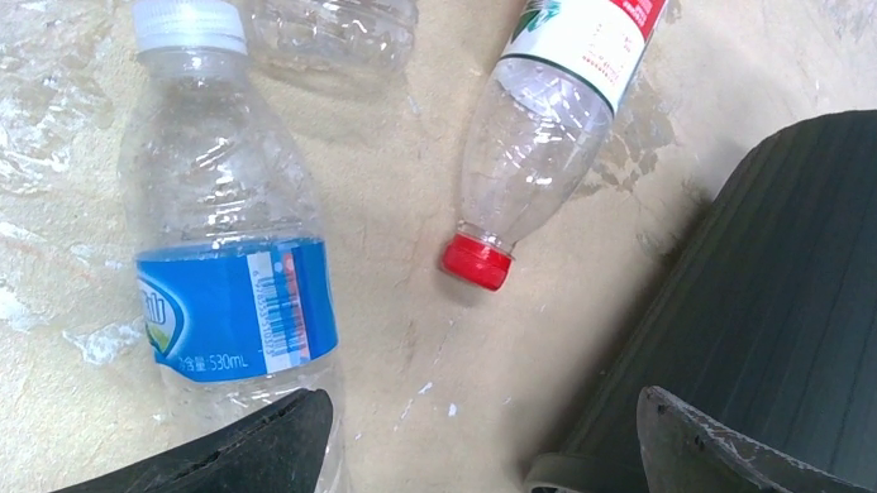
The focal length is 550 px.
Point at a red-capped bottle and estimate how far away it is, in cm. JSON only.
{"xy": [559, 101], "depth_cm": 24.4}
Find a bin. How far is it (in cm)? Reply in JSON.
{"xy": [851, 316], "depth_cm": 23.8}
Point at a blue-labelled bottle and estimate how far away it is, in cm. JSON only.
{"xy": [237, 304], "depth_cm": 16.6}
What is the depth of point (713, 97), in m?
0.41
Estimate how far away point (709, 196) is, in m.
0.42
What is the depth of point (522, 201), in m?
0.26
